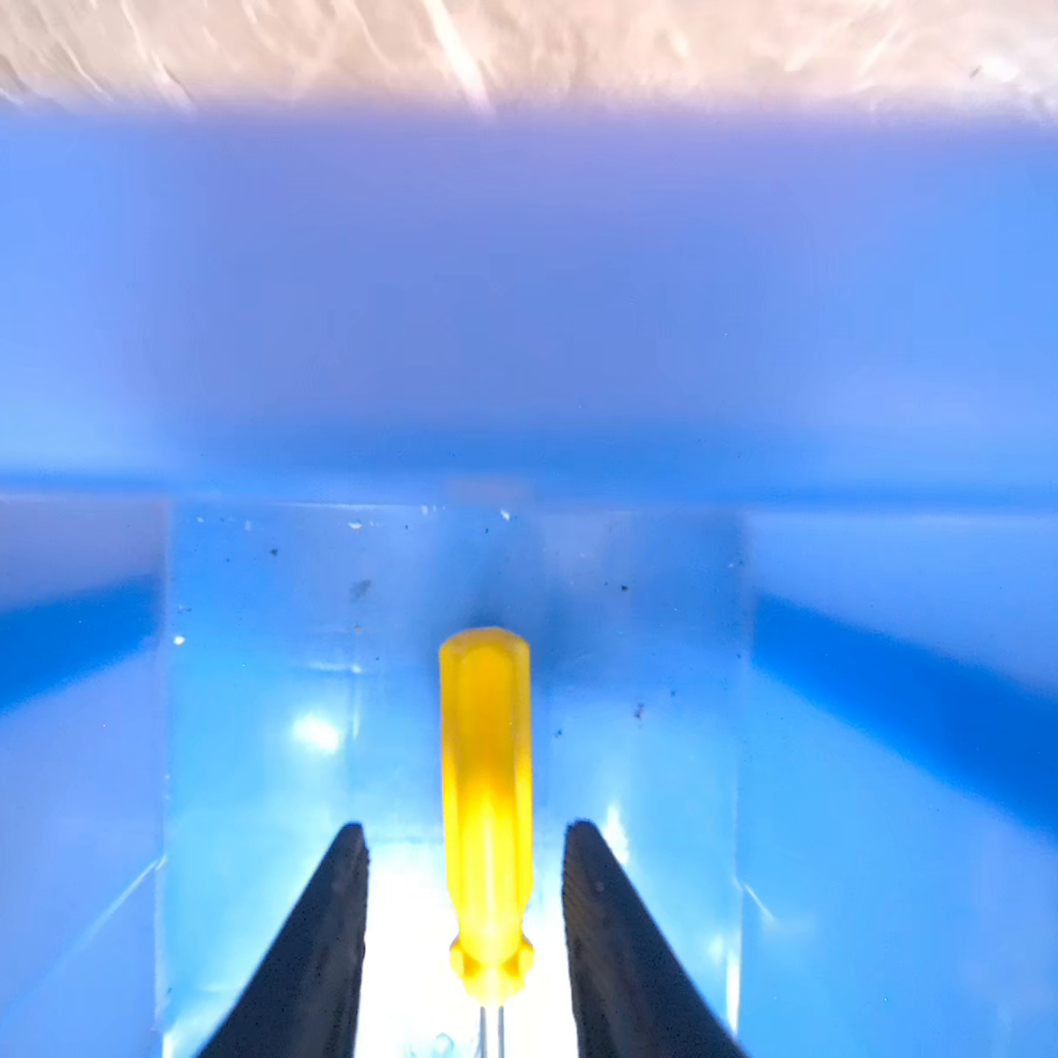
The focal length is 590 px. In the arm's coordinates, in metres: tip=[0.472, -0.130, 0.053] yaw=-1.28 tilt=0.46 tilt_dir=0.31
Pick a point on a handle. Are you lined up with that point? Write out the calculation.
Handle: pixel (486, 805)
Where the gripper would land: (468, 801)
Gap right in the picture ~ 0.003 m
Gap up in the picture ~ 0.000 m
Picture right, in the arm's axes = (cos(yaw), sin(yaw)) = (cos(-1.28), sin(-1.28)) = (0.287, -0.958)
Picture up, in the arm's axes = (-sin(yaw), cos(yaw)) = (0.958, 0.287)
Move = gap right * picture right + gap up * picture up = 0.003 * (0.287, -0.958) + 0.000 * (0.958, 0.287) = (0.001, -0.003) m
Target = tip + move = (0.472, -0.130) + (0.001, -0.003) = (0.473, -0.133) m
Length of the move = sqrt(0.001**2 + (-0.003)**2) = 0.003 m
Lined up (within 0.02 m)? 0.003 < 0.02, so yes
